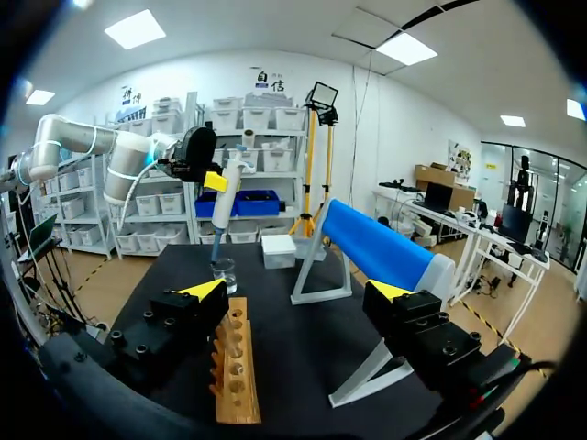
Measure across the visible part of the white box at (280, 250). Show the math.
True size ≈ 10.2 cm
Edge pixels: (264, 252), (296, 250)
Size in the image = √((296 − 264)² + (252 − 250)²) = 32 px
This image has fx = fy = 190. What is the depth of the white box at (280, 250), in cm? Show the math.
Distance = focal length × true size / size in the image = 190 × 10.2 / 32 = 60.6 cm
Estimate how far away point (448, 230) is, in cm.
250.1
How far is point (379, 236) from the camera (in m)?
0.231
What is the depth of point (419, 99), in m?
2.548
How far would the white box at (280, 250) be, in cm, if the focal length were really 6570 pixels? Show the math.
Distance = focal length × true size / size in the image = 6570 × 10.2 / 32 = 2094.2 cm
